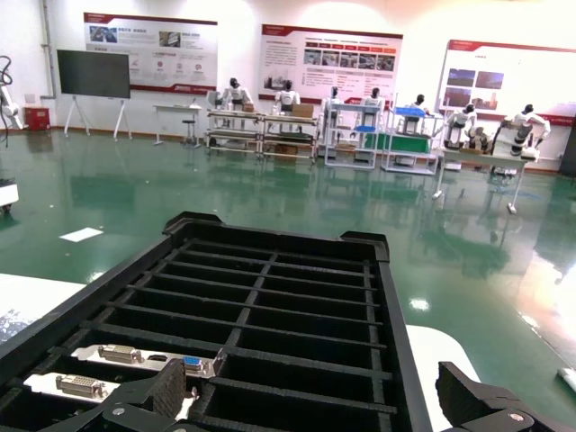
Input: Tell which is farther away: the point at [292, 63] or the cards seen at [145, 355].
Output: The point at [292, 63]
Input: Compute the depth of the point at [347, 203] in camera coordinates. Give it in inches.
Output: 157.2 inches
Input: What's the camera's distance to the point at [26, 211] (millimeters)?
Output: 2981 millimeters
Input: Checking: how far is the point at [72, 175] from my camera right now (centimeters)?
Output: 412.5 centimeters
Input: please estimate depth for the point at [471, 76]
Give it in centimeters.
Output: 576.3 centimeters
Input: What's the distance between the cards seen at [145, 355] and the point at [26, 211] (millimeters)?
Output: 3422 millimeters
